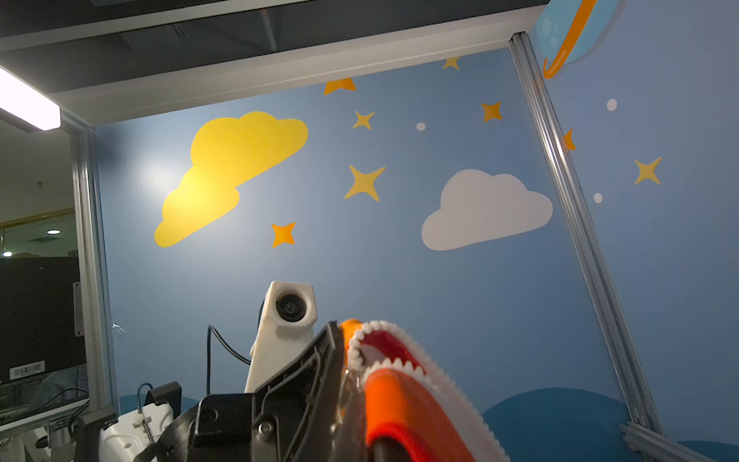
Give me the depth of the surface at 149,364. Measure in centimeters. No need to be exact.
Approximately 65 cm.
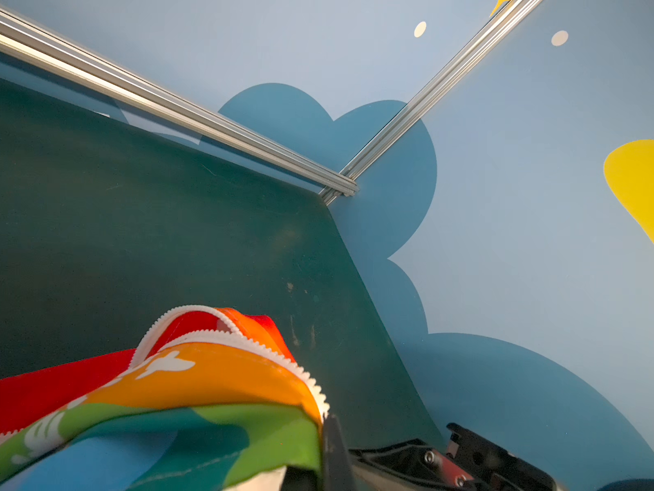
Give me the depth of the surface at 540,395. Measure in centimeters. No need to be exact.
Approximately 56 cm.
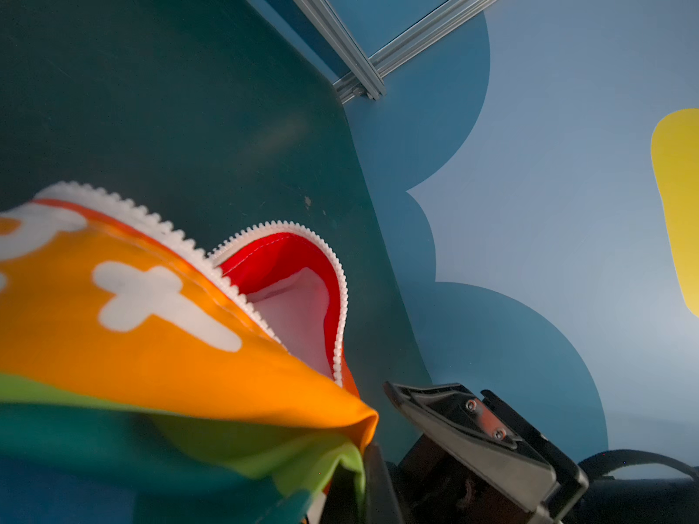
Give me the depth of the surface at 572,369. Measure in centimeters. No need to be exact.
Approximately 59 cm.
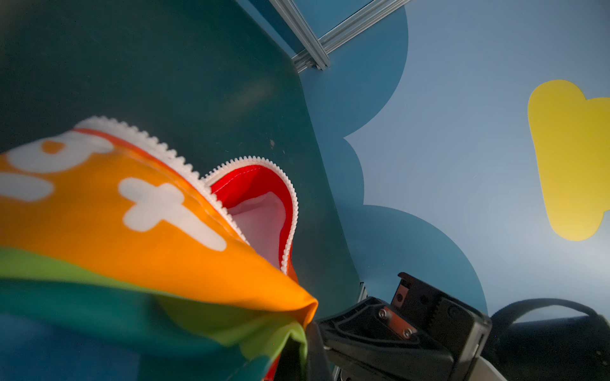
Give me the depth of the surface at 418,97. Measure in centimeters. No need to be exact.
Approximately 58 cm.
